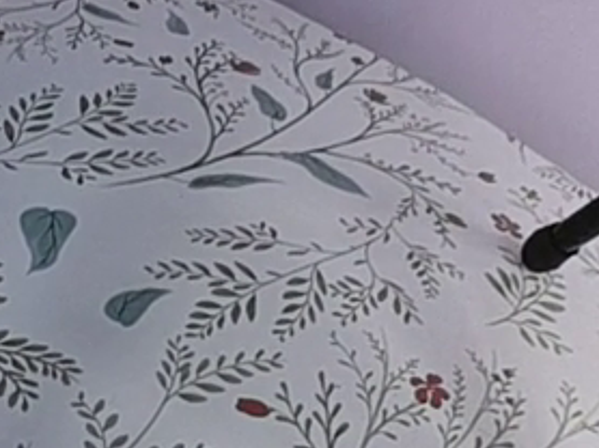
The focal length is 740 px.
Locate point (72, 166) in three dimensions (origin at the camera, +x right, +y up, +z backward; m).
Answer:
(-0.082, 0.021, -0.256)

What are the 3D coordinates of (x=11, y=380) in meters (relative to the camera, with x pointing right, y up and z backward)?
(-0.074, -0.041, -0.178)

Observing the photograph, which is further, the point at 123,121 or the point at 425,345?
the point at 123,121

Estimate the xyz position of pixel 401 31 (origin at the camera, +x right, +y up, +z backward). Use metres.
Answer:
(0.070, 0.127, -0.475)

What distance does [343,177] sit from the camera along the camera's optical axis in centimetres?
31.5

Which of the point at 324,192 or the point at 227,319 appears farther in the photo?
the point at 324,192

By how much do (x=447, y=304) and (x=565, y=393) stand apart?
0.183 feet

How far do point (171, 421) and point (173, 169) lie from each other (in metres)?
0.116

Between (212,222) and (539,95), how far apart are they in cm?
27.8

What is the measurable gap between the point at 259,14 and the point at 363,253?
0.215 m

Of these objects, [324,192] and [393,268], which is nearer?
[393,268]

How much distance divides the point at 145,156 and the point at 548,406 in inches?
6.93

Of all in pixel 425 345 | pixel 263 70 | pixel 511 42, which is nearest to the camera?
pixel 425 345

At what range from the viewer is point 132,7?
0.386 m

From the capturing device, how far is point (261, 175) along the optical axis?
0.963ft

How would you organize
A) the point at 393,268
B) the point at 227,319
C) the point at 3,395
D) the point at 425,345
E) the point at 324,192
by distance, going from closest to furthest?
the point at 3,395, the point at 227,319, the point at 425,345, the point at 393,268, the point at 324,192

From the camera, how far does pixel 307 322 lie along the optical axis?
9.30 inches

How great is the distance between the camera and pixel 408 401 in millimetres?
225

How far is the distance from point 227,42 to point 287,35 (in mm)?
49

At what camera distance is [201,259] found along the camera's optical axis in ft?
0.793

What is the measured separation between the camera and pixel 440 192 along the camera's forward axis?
13.22 inches

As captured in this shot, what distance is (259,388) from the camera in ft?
0.679

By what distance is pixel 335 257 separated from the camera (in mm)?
269
